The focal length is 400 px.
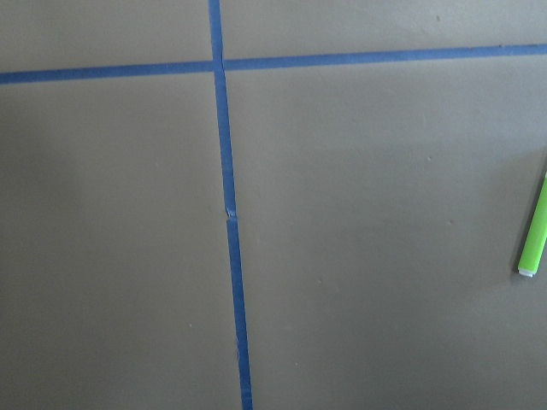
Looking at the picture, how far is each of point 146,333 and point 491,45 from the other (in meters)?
0.42

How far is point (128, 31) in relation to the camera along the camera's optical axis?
1.154 feet

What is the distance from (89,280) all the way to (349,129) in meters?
0.28

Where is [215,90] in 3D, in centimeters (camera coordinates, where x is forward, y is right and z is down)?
(36.0, -5.3, -10.6)

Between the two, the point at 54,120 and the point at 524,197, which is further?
the point at 524,197

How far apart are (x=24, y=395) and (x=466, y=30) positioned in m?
0.53

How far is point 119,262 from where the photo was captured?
366 millimetres

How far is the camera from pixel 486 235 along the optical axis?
38.0 cm

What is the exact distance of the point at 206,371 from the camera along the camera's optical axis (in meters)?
0.38

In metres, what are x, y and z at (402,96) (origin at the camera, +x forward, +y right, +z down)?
(0.367, 0.118, -0.103)

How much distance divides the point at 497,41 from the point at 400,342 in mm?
300

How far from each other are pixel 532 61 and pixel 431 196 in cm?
15.9

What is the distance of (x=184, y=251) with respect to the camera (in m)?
0.37

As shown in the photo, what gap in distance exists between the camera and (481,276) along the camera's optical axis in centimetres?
38.5

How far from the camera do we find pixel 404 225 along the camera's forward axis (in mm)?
376

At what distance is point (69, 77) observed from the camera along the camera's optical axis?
1.162 feet

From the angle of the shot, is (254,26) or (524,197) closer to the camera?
(254,26)

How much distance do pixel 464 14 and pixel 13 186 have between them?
441 mm

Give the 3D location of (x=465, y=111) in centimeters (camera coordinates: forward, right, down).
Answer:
(37.0, 17.8, -8.9)

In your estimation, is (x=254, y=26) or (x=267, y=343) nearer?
(x=254, y=26)

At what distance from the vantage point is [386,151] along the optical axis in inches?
14.56
